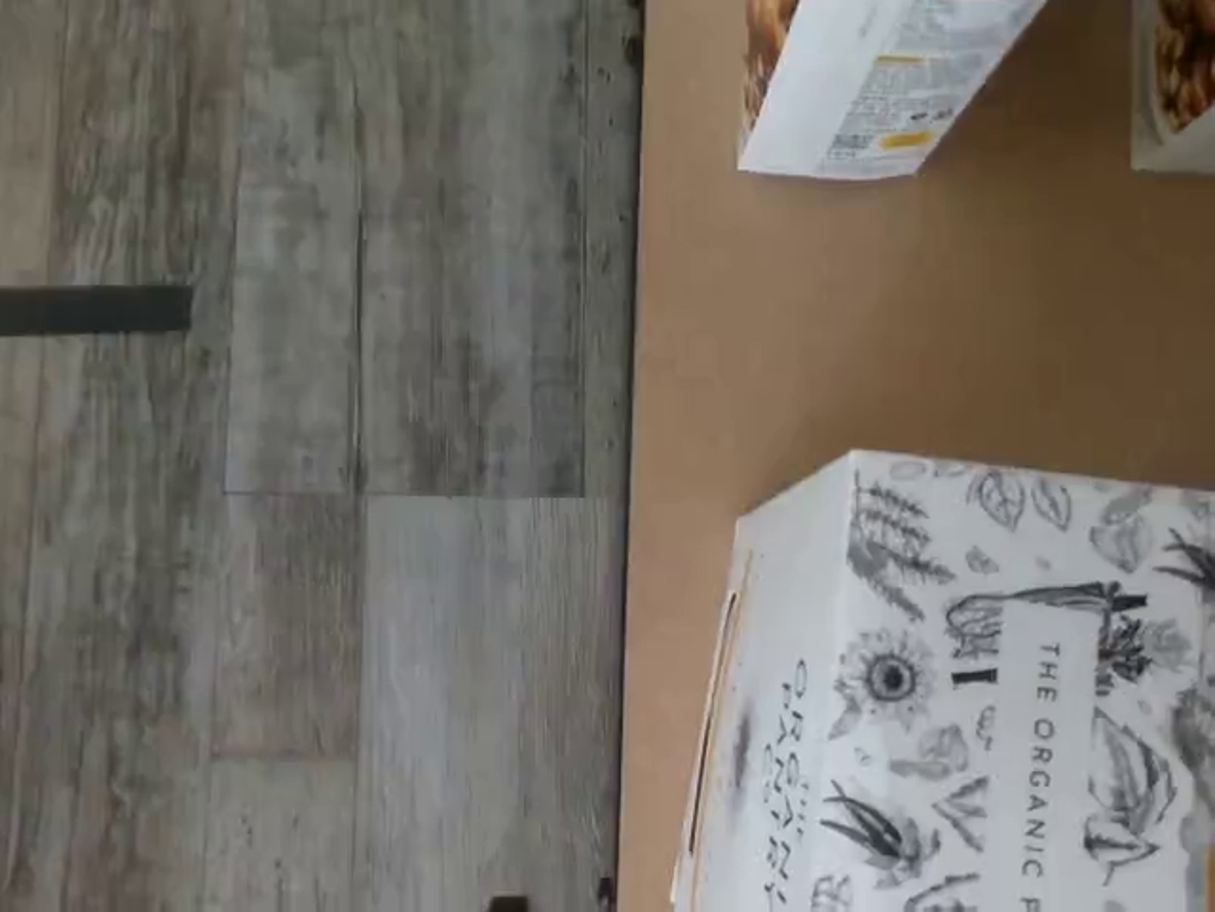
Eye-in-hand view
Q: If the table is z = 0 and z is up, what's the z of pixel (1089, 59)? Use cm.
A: 0.0
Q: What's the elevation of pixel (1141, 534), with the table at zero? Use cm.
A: 18.4
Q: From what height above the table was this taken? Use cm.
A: 36.1
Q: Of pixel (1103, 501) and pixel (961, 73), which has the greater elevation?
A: pixel (1103, 501)
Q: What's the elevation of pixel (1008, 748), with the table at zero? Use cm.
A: 18.6
